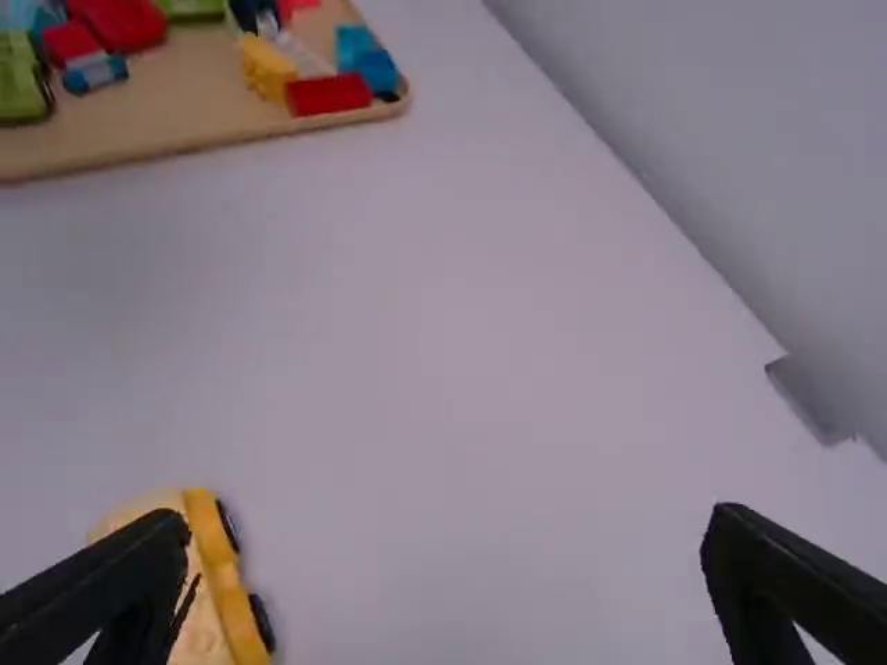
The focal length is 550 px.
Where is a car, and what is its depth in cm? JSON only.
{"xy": [25, 93], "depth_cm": 39.2}
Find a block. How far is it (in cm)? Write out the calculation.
Location: (347, 90)
Opposite edges: (288, 100), (369, 89)
Size in the image = sqrt((369 - 288)^2 + (100 - 89)^2) = 82 px
Actual size ≈ 6.8 cm
Distance = focal length * actual size / size in the image = 550 * 6.8 / 82 = 45.6 cm
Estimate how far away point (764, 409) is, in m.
0.36
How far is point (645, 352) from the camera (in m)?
0.37
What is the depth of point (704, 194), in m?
0.45
